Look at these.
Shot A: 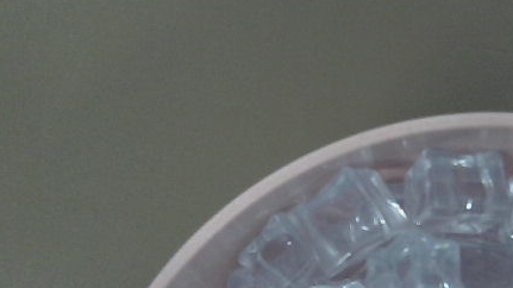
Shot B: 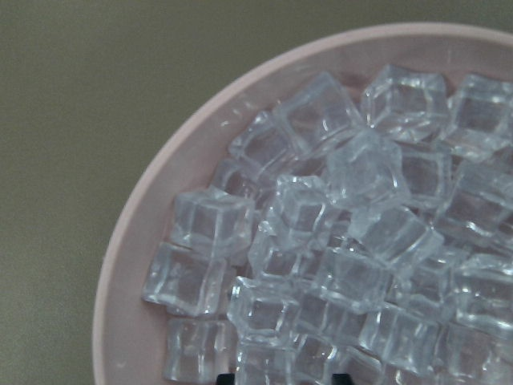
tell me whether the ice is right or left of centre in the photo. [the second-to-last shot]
right
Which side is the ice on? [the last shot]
right
